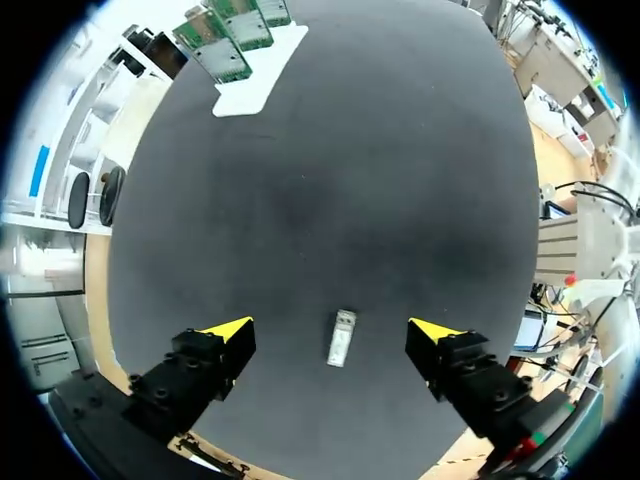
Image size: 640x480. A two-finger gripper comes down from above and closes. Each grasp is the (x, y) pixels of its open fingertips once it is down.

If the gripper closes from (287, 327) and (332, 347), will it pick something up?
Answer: No

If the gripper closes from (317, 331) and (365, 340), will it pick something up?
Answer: Yes

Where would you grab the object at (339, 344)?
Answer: [[320, 334], [360, 343]]

